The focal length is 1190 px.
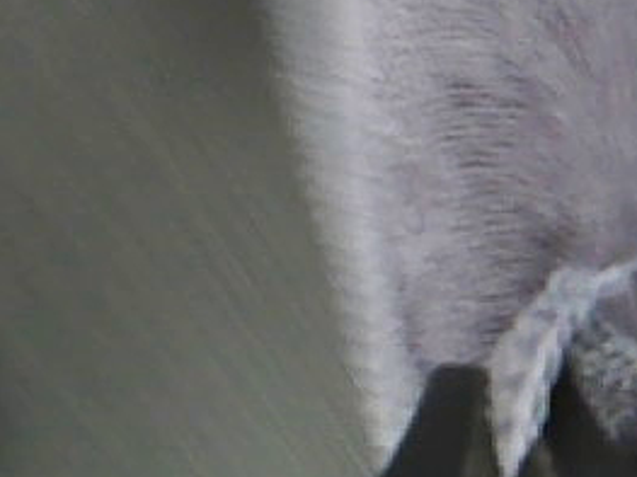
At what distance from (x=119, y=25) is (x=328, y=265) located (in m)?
0.07

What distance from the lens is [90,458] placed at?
31.0 cm

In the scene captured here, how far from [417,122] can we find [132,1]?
0.232 ft

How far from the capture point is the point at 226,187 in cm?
28.8

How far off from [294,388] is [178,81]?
8.0 centimetres

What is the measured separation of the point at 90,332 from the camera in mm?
300

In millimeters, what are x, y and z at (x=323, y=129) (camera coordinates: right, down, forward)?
(1, -25, 281)

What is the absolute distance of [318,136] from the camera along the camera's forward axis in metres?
0.28

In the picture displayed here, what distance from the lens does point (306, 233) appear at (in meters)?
0.29

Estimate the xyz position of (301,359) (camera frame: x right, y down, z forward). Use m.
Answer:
(-0.004, 0.029, 0.299)

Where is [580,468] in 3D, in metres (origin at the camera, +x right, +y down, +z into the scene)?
(0.021, 0.018, 0.095)

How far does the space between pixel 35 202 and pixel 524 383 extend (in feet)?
0.66

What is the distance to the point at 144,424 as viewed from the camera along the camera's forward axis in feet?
1.00

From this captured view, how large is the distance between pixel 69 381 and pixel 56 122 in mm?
63

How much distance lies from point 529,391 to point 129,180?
19.3 centimetres

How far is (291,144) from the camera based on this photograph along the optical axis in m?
0.28

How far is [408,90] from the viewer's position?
0.871 feet

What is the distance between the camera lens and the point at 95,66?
0.28 meters
